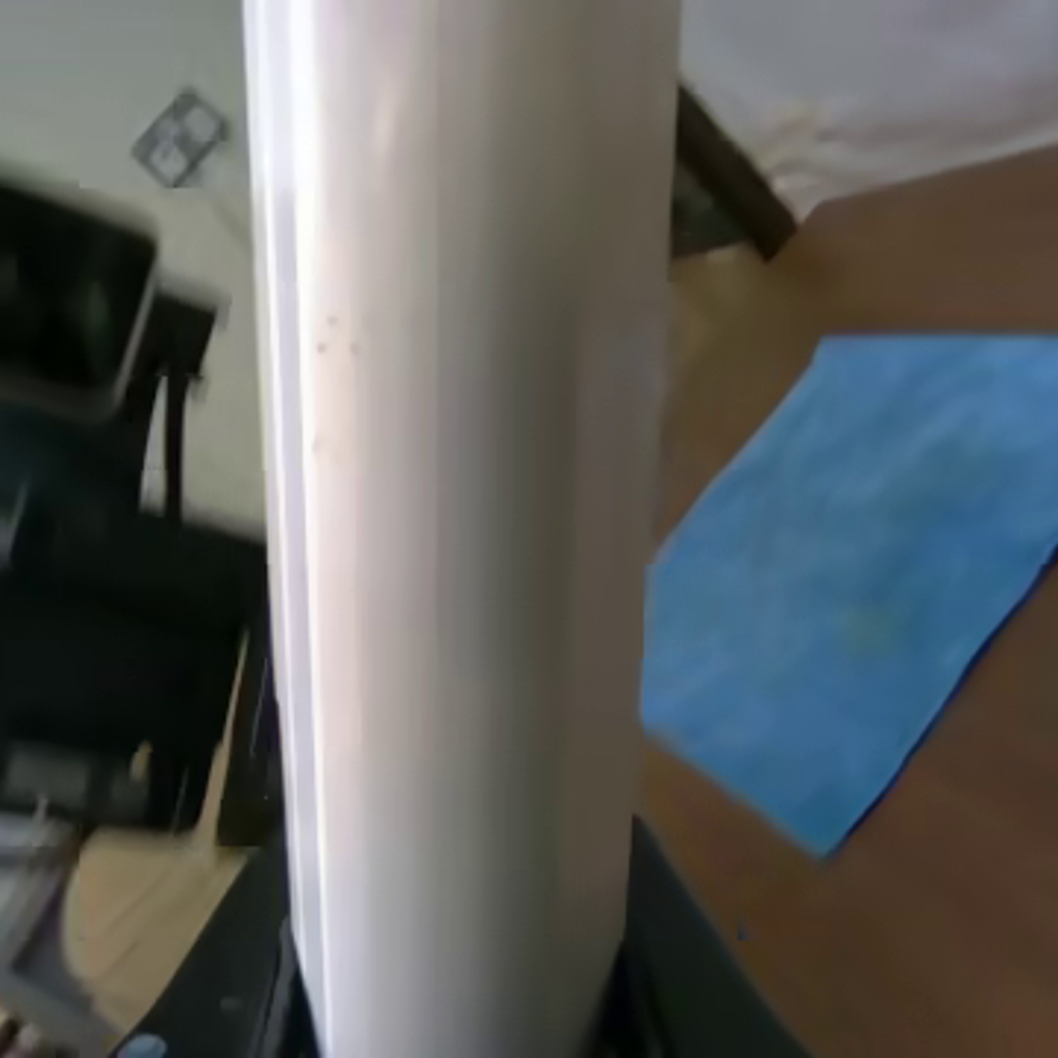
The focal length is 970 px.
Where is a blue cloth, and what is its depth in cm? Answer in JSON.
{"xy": [856, 553], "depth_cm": 54.0}
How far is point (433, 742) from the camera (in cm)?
6.1
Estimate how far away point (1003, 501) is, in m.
0.477
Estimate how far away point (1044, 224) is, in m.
0.603
